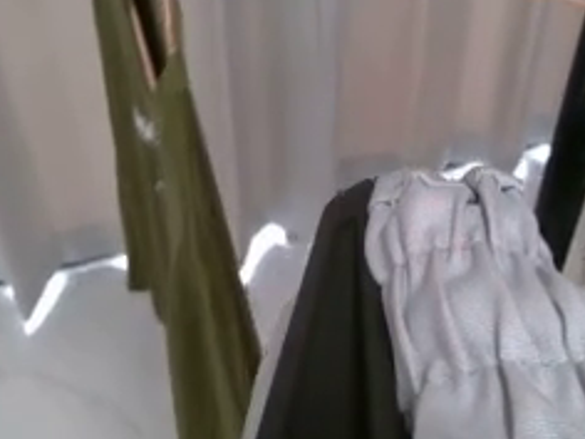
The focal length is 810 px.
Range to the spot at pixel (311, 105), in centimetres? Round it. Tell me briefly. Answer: The spot at pixel (311, 105) sits about 141cm away.
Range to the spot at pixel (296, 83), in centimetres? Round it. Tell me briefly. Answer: Its depth is about 138cm.
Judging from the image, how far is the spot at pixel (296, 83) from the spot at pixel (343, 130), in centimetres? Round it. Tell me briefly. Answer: I get 19cm.
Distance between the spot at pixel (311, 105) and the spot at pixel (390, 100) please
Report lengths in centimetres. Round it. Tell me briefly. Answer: Approximately 21cm.
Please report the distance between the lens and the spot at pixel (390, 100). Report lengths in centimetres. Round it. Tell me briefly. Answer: Depth: 154cm.
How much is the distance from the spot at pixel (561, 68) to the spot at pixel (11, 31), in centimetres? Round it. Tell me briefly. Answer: Roughly 105cm in a straight line.
